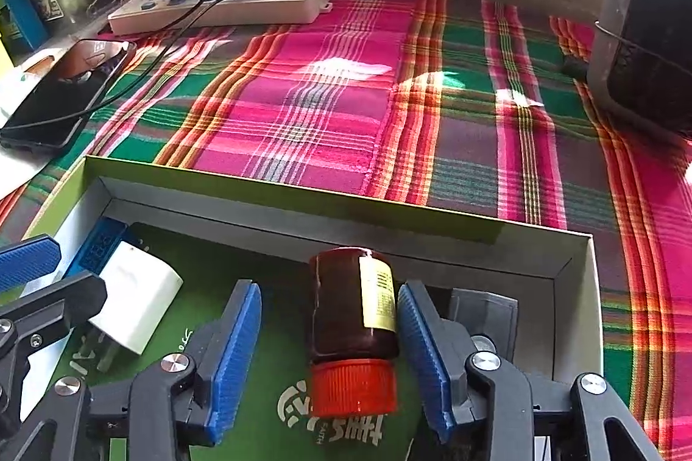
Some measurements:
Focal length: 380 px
The red bottle located at (353, 346) has a width of 2.7 cm.
By my estimate, the red bottle located at (353, 346) is 10.3 cm from the camera.
